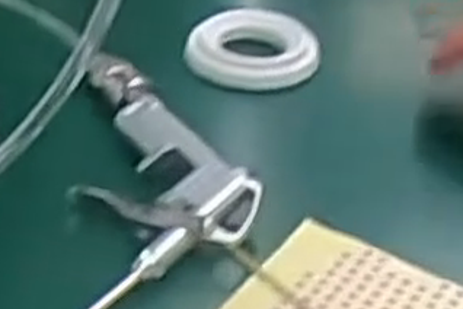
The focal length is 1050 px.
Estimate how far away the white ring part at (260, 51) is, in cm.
58.7
